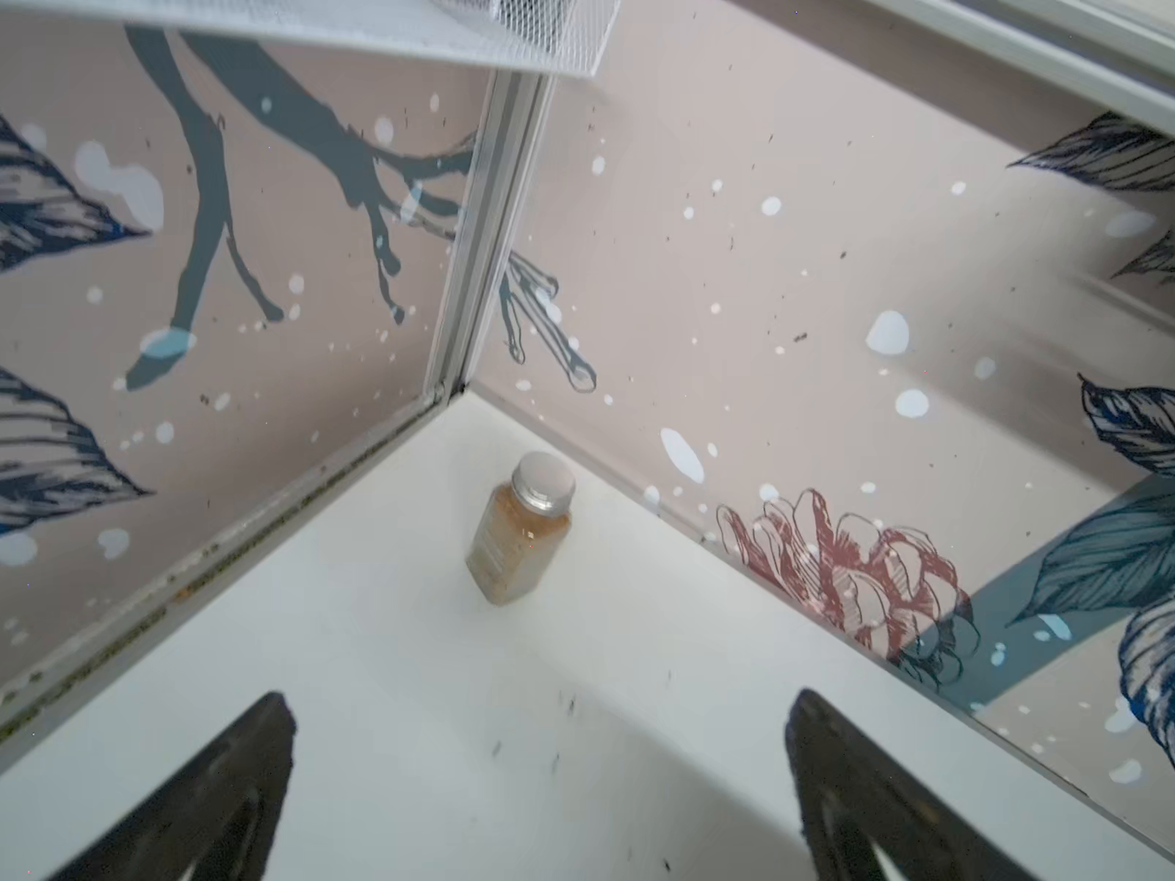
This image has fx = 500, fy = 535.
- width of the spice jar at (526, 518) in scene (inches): 2.2
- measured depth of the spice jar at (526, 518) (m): 0.340
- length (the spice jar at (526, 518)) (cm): 11.8
